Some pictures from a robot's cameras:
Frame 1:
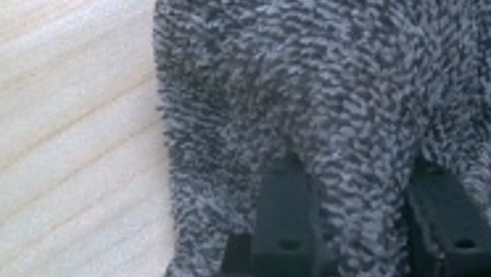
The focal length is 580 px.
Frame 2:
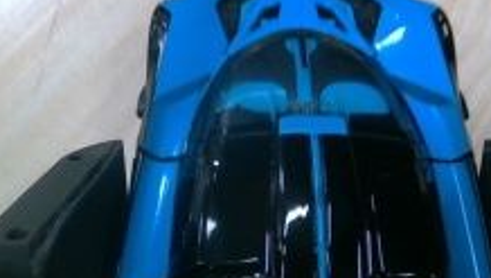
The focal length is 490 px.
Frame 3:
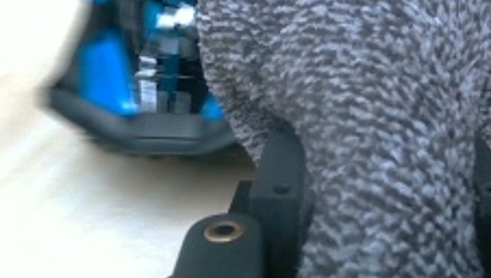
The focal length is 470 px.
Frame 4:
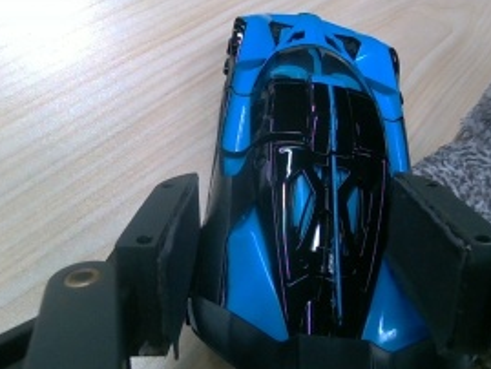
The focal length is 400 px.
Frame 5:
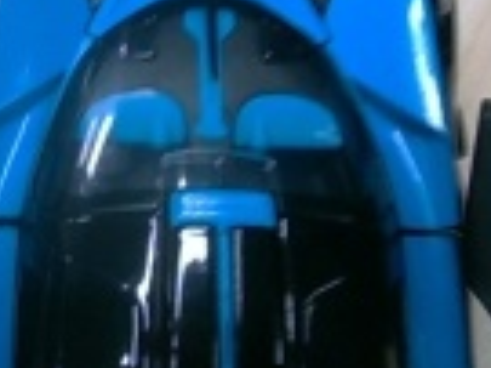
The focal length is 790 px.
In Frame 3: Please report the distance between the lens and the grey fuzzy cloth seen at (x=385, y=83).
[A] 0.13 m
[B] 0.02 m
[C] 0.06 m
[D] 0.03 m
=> C
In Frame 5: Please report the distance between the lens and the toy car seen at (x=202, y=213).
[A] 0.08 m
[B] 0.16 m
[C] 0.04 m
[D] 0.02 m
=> A
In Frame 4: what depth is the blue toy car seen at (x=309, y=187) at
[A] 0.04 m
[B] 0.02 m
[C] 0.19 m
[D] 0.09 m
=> D
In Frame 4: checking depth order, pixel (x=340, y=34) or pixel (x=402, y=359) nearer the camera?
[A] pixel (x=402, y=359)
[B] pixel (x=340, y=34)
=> A
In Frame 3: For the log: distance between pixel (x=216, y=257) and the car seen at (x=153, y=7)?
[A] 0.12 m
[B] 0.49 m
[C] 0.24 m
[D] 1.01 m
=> A
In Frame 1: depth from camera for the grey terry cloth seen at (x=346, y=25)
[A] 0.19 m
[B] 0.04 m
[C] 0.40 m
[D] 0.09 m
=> D
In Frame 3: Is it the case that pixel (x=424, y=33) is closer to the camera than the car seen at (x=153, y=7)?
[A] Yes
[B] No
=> A
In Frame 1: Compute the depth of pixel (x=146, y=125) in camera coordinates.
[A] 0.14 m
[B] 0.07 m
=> A
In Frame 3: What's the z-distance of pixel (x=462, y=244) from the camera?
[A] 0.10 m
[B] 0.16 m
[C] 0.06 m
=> C
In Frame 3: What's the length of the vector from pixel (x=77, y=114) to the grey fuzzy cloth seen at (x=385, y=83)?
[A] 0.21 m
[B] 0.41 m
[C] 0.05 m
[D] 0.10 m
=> D
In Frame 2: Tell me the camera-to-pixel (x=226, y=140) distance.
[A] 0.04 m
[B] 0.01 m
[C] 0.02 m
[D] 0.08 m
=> D
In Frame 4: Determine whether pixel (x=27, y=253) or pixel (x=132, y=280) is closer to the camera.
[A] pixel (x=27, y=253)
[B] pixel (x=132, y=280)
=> B
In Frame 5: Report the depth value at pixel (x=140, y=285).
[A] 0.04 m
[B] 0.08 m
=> B
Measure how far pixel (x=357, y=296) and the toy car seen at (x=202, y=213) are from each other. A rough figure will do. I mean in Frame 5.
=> 0.02 m.
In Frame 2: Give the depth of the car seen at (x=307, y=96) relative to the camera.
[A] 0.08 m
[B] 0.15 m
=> A
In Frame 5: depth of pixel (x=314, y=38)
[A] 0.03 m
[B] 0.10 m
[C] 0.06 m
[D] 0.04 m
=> B
